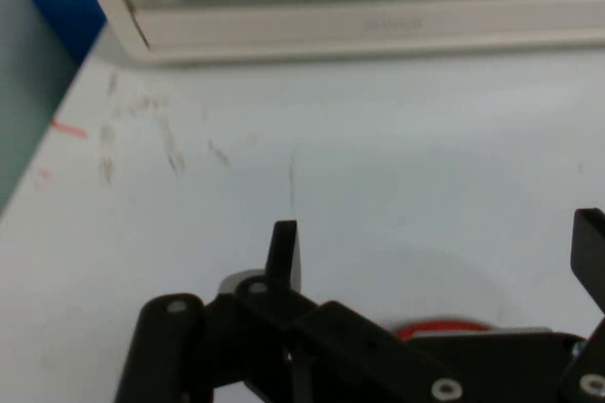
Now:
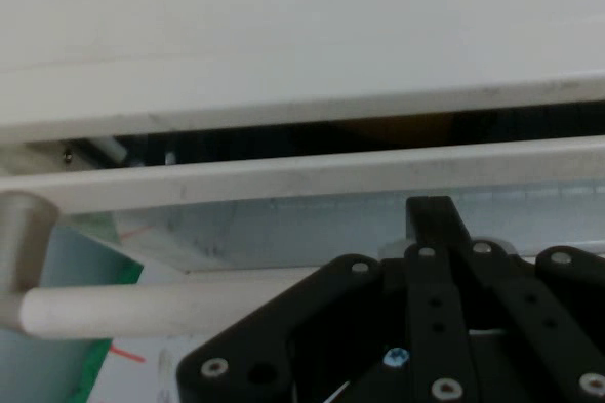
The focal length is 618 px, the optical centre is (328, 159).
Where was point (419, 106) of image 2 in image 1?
out of view
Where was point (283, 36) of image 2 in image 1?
out of view
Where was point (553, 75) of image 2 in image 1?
out of view
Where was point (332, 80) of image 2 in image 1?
out of view
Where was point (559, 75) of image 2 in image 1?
out of view
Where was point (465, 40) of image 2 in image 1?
out of view
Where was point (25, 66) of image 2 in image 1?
out of view
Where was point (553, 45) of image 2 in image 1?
out of view
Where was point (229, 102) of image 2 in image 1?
out of view
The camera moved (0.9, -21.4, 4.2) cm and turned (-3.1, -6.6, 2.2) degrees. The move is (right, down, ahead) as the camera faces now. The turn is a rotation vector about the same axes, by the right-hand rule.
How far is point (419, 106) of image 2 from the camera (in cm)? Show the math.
Match in image 1: out of view, so can't triangulate
Depth by eye: about 20.8 cm
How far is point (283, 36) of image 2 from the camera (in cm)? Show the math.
Match in image 1: out of view, so can't triangulate
Depth by eye: about 21.9 cm
